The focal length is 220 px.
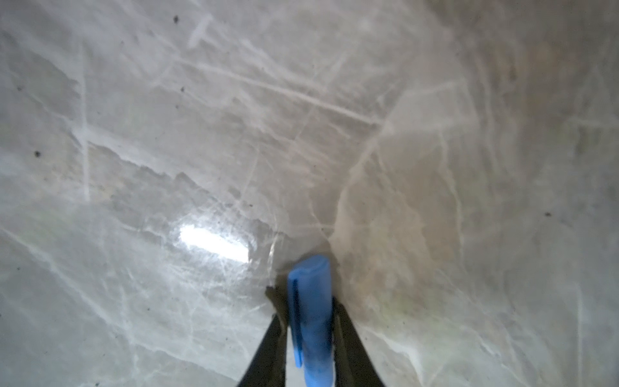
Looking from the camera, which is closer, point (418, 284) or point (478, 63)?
point (478, 63)

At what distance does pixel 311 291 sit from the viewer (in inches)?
3.34

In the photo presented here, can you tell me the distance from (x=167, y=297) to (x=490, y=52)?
0.148 m

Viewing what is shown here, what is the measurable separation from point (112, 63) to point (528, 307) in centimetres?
18.5

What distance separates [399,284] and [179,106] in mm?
106

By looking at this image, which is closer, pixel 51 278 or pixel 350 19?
pixel 350 19

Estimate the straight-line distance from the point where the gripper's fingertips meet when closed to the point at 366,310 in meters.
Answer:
0.027

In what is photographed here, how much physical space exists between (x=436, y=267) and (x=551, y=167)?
0.175 feet

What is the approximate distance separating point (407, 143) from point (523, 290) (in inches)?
3.24

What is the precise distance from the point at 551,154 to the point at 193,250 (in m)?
0.139

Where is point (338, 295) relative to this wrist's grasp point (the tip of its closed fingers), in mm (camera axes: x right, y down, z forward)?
(14, -8, 0)

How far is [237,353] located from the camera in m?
0.103

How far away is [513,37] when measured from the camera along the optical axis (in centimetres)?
6.9

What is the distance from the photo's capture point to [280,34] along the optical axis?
68 millimetres

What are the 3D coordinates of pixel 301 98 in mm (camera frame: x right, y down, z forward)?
(-3, -29, 73)

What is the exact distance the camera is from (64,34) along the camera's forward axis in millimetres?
68

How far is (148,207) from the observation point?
0.273ft

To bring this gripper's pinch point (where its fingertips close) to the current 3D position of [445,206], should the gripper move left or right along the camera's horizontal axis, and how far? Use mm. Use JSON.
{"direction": "right", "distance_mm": 54}

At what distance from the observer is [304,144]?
0.077 meters

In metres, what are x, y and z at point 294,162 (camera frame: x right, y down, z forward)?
(-0.005, -0.010, 0.079)

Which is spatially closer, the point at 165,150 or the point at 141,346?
the point at 165,150

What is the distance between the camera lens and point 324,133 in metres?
0.076

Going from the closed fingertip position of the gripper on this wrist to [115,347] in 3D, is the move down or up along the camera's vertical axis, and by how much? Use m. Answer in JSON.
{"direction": "down", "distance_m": 0.017}

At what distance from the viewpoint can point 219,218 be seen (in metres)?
0.084

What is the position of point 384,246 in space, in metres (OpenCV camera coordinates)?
(0.030, 0.020, 0.088)
